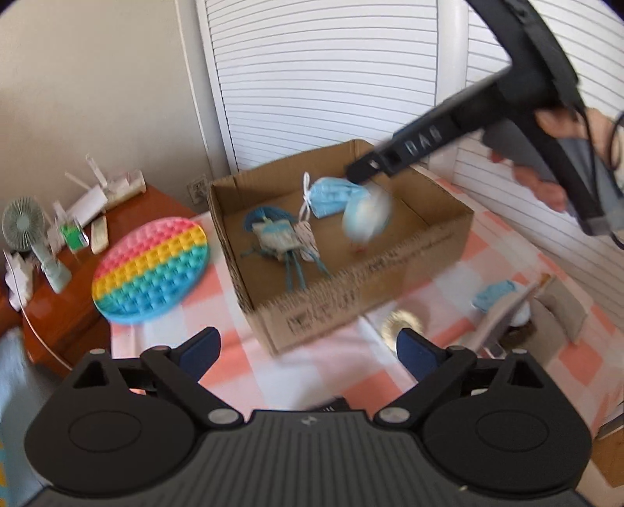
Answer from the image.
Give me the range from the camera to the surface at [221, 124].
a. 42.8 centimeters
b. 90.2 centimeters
b
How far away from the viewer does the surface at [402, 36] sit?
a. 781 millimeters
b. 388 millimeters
b
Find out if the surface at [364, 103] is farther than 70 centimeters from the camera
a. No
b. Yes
a
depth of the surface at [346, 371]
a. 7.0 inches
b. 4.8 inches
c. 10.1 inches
c
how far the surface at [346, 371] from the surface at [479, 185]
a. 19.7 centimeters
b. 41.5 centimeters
b
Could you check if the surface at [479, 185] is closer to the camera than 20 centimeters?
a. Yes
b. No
b
